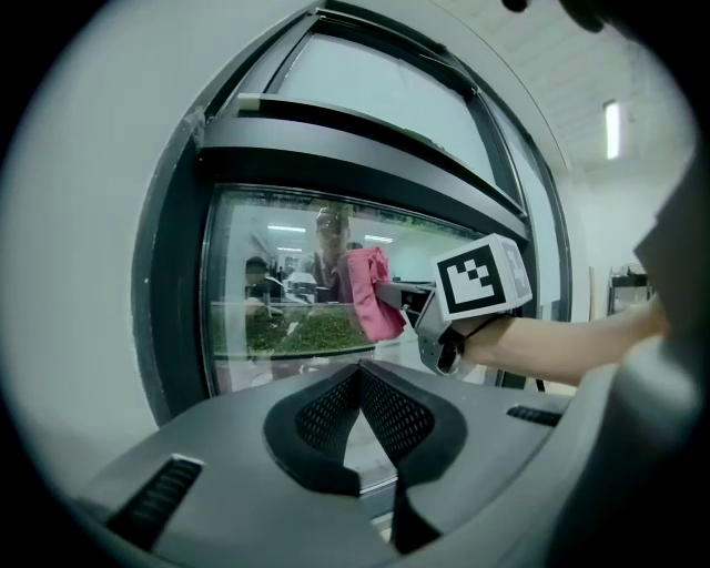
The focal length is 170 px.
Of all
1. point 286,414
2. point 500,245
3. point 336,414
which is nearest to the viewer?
point 286,414

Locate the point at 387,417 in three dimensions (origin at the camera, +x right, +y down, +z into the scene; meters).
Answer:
(0.016, 0.073, 0.074)

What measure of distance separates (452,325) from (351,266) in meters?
0.166

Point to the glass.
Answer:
[277,290]

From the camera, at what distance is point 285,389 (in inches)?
2.64

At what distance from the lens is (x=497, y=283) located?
0.116 m

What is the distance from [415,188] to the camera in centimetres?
24.9

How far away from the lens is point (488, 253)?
12.0 cm

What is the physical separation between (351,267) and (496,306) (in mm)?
198

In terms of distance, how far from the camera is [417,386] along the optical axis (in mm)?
69

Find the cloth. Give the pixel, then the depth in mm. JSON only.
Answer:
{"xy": [368, 304], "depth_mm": 255}

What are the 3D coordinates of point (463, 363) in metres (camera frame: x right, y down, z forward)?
(0.131, 0.104, 0.176)

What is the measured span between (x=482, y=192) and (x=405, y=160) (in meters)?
0.236

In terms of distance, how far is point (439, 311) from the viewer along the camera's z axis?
0.158 m

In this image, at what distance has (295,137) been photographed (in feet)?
0.571

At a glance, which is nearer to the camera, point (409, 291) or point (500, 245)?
point (500, 245)

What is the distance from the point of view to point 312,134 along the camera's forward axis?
18.1 centimetres

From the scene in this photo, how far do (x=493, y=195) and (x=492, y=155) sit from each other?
1.217ft

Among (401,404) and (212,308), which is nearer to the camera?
(401,404)
